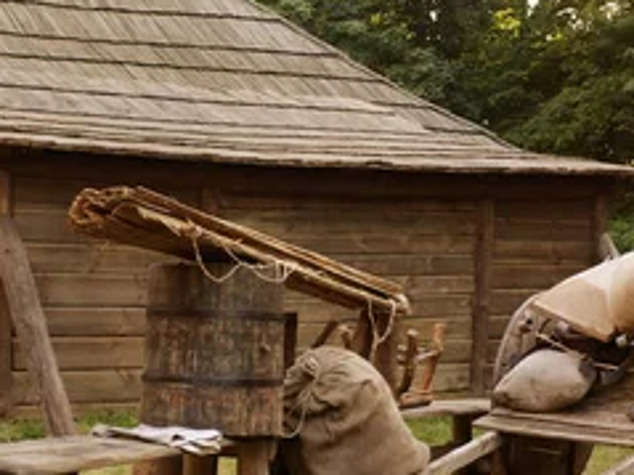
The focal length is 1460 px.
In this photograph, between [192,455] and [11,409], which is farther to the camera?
[11,409]

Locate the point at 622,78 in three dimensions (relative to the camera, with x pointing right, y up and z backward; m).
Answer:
(4.71, 2.46, -23.02)

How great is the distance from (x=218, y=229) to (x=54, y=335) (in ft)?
14.0

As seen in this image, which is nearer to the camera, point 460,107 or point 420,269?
point 420,269

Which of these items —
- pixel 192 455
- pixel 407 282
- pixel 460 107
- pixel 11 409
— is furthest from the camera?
pixel 460 107

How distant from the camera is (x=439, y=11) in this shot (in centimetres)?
2457

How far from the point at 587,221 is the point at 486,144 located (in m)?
1.22

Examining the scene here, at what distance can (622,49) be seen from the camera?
933 inches

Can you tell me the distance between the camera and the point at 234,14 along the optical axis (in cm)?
1572

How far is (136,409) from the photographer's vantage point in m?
11.1

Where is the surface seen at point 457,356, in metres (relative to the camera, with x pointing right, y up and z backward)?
(1.27, -1.09, -13.43)

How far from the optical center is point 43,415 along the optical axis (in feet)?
33.2

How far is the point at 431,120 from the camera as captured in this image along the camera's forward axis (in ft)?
49.1

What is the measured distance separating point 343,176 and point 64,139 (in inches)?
116

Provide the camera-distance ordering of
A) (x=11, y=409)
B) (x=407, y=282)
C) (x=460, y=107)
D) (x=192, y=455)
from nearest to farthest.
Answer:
1. (x=192, y=455)
2. (x=11, y=409)
3. (x=407, y=282)
4. (x=460, y=107)

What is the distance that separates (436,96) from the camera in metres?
23.5

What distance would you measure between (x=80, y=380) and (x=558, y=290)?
4368 mm

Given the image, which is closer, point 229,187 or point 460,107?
point 229,187

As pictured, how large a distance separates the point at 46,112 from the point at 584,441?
6048mm

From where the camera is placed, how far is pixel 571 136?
23264 mm

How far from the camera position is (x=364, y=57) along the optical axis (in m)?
23.5

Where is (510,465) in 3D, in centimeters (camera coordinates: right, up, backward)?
(111, -132, -854)

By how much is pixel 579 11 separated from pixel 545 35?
2.33 ft
